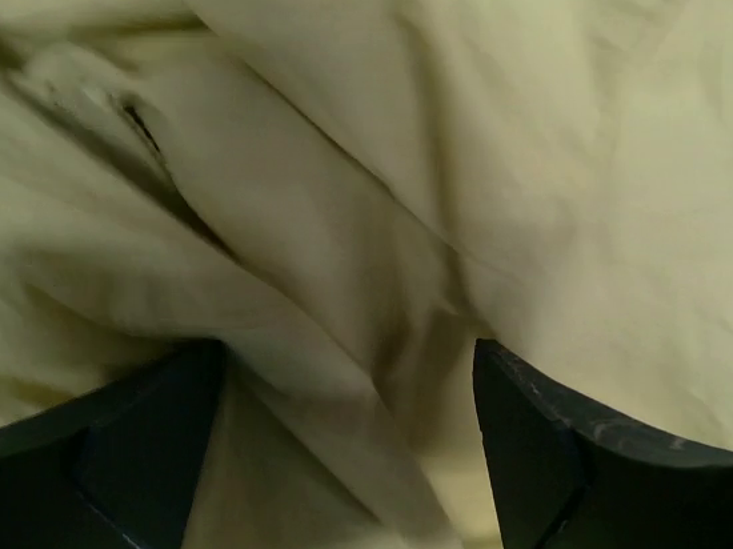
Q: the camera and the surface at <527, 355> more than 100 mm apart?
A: yep
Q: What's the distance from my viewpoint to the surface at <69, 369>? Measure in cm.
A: 12.3 cm
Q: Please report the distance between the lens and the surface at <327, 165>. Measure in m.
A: 0.123 m
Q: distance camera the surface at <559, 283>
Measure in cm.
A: 14.5 cm
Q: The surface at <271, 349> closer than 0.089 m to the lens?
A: nope
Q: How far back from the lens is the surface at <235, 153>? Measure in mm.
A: 114 mm
